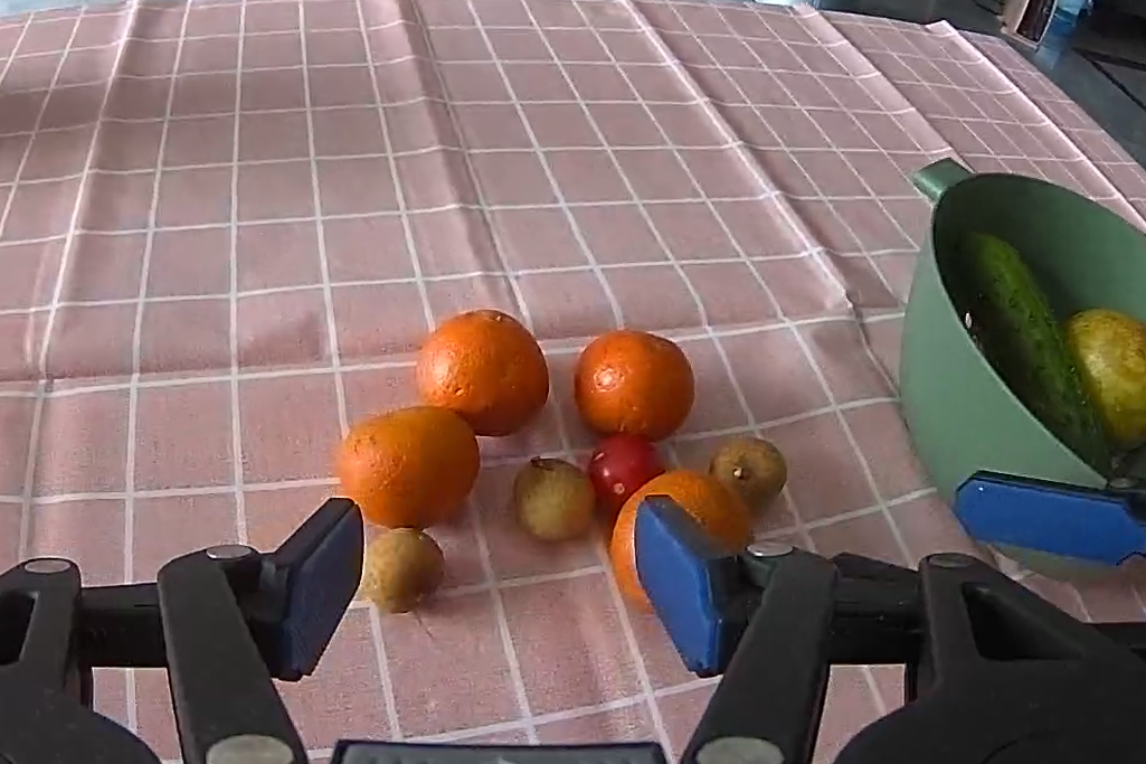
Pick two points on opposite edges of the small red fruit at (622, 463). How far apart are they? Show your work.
Actual size ≈ 2.5 cm
Edge pixels: (594, 491), (647, 440)
Size in pixels = √((647 - 594)² + (491 - 440)²) = 74 px
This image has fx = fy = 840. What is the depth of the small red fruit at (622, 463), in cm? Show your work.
Distance from the camera = focal length × actual size / size in pixels = 840 × 2.5 / 74 = 28.4 cm
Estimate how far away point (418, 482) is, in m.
0.25
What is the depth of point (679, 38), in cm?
55.7
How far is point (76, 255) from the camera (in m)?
0.34
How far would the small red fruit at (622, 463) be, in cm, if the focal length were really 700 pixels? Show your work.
Distance from the camera = focal length × actual size / size in pixels = 700 × 2.5 / 74 = 23.6 cm
